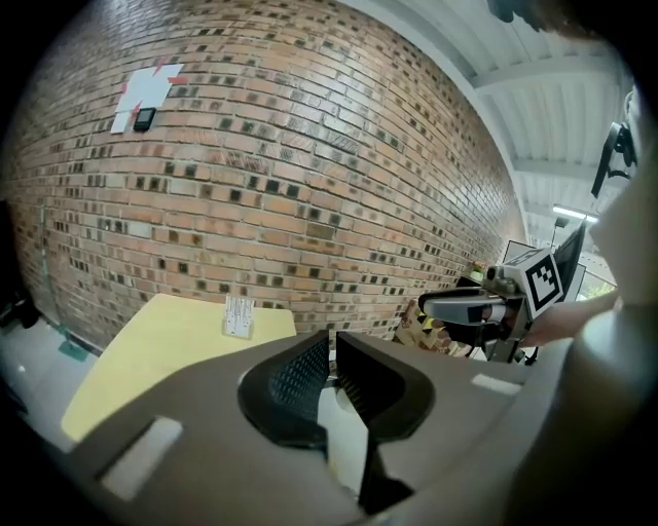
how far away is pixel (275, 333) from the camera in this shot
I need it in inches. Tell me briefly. The image puts pixel (275, 333) at a depth of 20.5 inches.
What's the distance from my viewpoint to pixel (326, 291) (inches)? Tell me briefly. The z-distance from the camera to pixel (326, 291) is 28.4 inches.
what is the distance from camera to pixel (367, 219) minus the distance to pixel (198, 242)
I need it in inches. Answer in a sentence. With pixel (198, 242) set to zero depth, pixel (367, 219) sits at 7.8 inches.
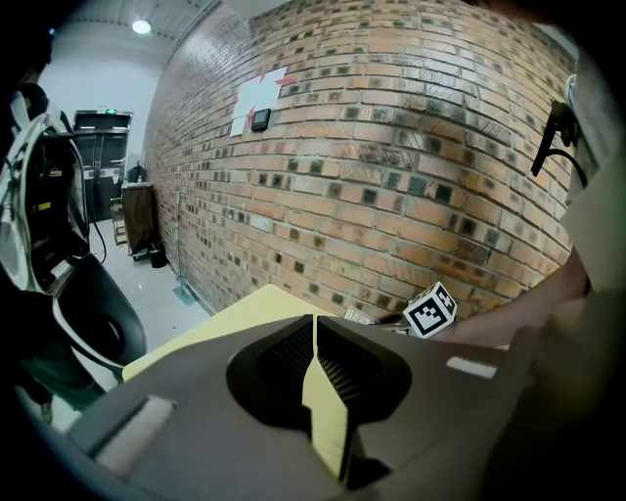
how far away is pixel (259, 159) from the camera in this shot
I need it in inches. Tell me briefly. The image puts pixel (259, 159) at a depth of 20.8 inches.
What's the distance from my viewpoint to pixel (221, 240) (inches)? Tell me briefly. The z-distance from the camera to pixel (221, 240) is 30.3 inches.
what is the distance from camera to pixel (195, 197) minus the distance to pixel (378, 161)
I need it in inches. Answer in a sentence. With pixel (378, 161) set to zero depth, pixel (195, 197) sits at 18.5 inches.
